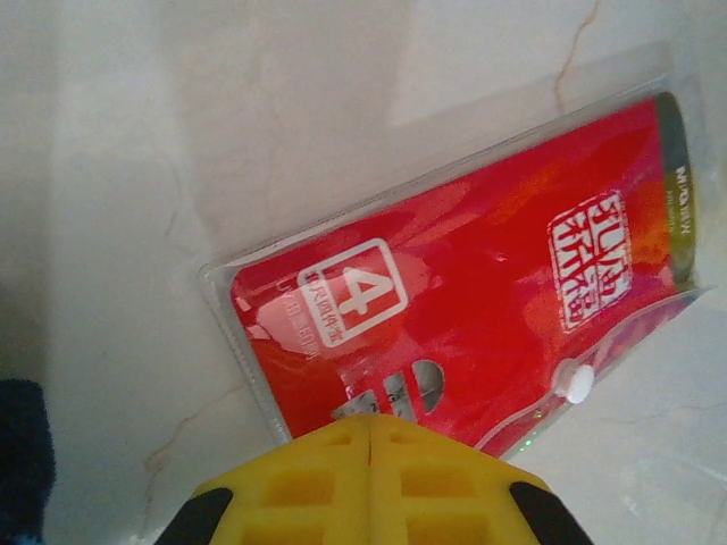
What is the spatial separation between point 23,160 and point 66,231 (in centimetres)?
1.3

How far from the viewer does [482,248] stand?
112 mm

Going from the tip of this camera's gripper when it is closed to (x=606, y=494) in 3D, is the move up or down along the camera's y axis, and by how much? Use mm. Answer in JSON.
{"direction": "down", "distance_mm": 50}

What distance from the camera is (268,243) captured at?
0.310ft

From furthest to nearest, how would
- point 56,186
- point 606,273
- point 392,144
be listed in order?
point 606,273, point 392,144, point 56,186

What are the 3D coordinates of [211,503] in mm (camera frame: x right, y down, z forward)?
(-21, 31, 60)

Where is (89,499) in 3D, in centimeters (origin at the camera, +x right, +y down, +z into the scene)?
(-5.2, 4.3, 8.3)

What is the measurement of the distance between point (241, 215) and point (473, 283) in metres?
0.058

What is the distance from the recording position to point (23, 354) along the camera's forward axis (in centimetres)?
7.6

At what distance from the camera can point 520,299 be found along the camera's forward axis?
120mm

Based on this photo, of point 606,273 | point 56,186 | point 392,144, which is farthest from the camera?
point 606,273

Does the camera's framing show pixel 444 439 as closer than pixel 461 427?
Yes

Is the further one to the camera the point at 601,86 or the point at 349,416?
the point at 601,86

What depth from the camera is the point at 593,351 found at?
0.141m

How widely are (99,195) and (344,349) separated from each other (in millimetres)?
55

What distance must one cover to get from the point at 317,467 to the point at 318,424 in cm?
2.5

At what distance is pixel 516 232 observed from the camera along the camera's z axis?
4.61 inches

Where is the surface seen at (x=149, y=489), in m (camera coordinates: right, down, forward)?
(-0.043, 0.043, 0.088)

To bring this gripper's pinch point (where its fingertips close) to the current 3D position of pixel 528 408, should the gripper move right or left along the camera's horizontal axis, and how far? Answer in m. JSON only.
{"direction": "right", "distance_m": 0.046}

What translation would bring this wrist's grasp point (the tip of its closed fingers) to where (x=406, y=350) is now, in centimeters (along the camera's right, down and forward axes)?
(0.8, -1.7, 1.1)

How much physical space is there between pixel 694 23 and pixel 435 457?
186mm

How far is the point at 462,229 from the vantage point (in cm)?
10.9

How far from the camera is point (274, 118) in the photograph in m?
0.092

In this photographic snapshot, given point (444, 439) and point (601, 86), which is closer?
point (444, 439)

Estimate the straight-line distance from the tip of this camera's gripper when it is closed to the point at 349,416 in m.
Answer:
0.008

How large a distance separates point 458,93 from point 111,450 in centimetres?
11.1

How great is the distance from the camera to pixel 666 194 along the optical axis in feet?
0.494
